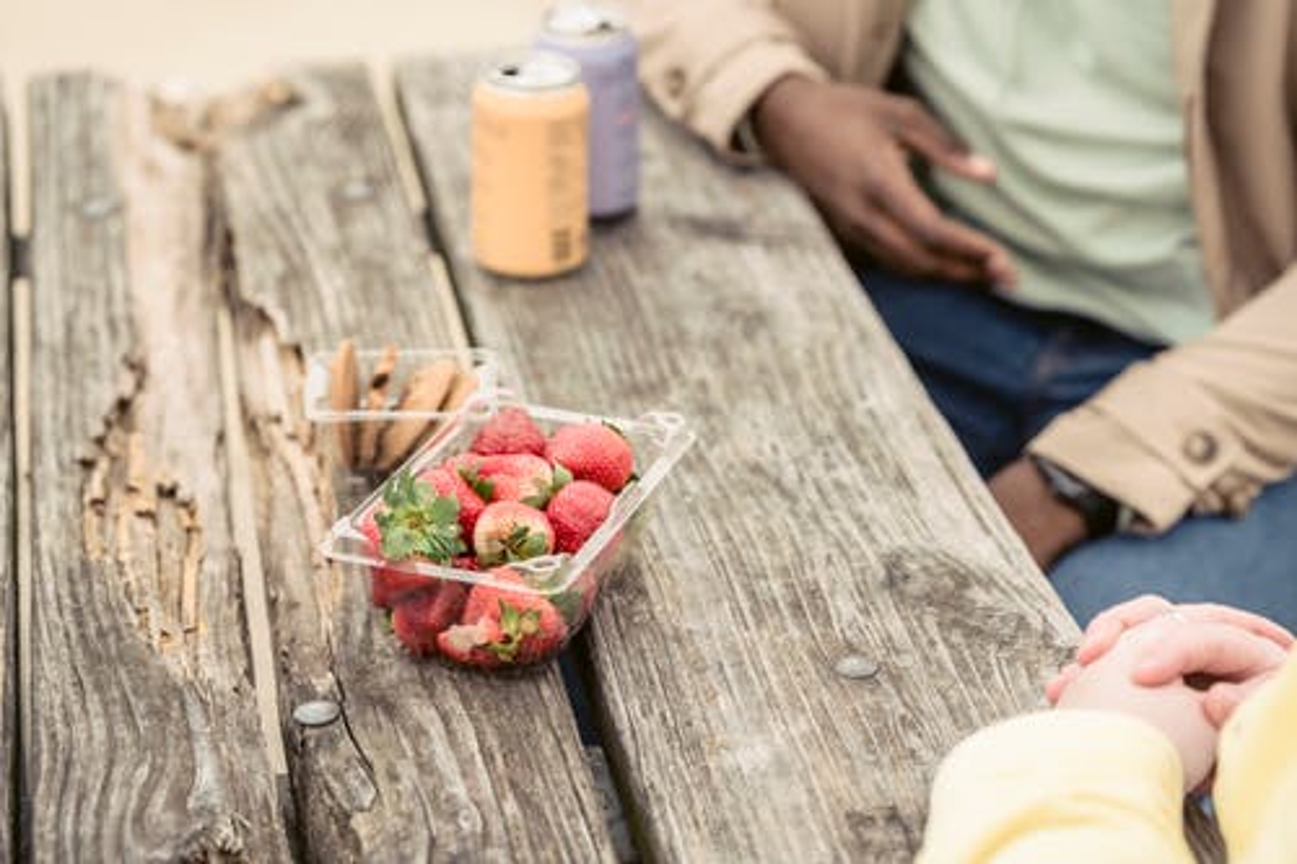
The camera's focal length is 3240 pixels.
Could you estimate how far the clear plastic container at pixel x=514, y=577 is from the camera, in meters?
Around 1.39 m.

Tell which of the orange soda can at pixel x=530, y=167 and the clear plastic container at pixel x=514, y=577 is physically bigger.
The clear plastic container.

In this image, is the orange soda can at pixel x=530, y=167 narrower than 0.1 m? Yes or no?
Yes.

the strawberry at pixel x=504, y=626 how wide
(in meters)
Around 0.04 m.

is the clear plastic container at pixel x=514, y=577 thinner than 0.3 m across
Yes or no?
Yes.

